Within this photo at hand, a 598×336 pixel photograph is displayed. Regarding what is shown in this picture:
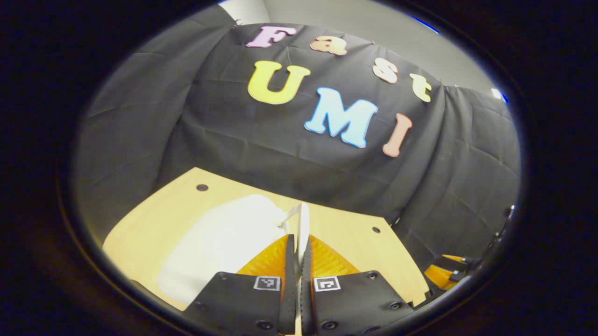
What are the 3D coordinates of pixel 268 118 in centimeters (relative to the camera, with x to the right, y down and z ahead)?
(-17.7, -35.4, 81.0)

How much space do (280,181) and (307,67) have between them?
33.24 inches

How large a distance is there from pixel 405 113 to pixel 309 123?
0.641m

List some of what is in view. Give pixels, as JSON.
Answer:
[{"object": "suitcase lid", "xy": [219, 242]}, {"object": "wooden table", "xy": [345, 233]}]

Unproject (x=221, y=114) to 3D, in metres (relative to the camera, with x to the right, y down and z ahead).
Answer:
(-0.495, -0.414, 0.799)

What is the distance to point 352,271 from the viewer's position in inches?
2.85

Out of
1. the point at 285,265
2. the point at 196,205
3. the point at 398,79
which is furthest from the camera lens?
the point at 398,79

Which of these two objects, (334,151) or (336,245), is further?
(334,151)

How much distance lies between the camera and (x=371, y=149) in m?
0.837

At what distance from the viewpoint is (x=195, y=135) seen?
843 millimetres

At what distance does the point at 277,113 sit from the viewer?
2.626 feet

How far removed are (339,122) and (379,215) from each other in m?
0.816

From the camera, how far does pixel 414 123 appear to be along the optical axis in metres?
0.733

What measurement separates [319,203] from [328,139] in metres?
0.475

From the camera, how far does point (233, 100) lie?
30.36 inches

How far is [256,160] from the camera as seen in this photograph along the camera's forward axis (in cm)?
89.0

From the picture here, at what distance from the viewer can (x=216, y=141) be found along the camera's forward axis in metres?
0.855
